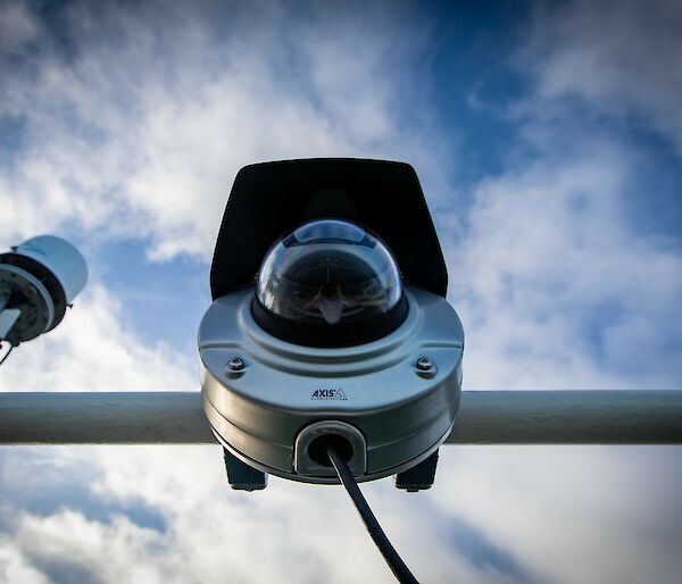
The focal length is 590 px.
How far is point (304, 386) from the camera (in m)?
0.305
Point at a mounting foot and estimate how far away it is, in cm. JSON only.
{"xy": [418, 475], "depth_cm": 41.1}
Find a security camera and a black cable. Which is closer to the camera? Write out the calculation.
Security camera: pixel (329, 327), depth ≈ 33.3 cm
Black cable: pixel (371, 520), depth ≈ 27.0 cm
Compare the depths: 27.0 < 33.3
Closer to the camera: black cable
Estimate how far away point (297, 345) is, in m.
0.331
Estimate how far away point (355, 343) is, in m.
0.332
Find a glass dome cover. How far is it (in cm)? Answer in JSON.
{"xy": [329, 276], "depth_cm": 34.5}
